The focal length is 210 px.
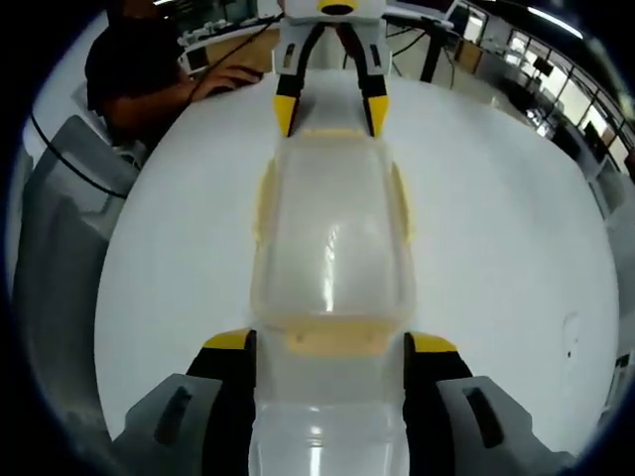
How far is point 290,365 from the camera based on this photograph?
0.12 metres

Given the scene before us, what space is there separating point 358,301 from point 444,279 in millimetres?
70

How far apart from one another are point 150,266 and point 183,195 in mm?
78

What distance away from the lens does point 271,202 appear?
0.548 feet

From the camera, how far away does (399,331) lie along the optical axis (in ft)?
0.42

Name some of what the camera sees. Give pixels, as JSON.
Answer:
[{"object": "grey chair", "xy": [60, 238]}]

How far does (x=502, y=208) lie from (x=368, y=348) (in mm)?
204

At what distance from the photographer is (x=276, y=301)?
5.32 inches

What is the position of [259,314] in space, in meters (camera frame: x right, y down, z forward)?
(-0.045, 0.050, 0.132)

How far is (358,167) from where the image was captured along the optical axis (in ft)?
0.60

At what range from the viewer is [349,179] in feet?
0.58

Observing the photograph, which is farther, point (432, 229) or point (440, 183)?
point (440, 183)

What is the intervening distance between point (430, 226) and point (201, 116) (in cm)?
33.8

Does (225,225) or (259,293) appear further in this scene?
(225,225)

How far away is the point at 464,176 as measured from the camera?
0.612 feet

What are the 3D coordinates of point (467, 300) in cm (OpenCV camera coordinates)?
(11.1, 4.7, 13.4)

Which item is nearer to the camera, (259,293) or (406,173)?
(259,293)

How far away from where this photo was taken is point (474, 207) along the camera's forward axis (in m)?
0.17
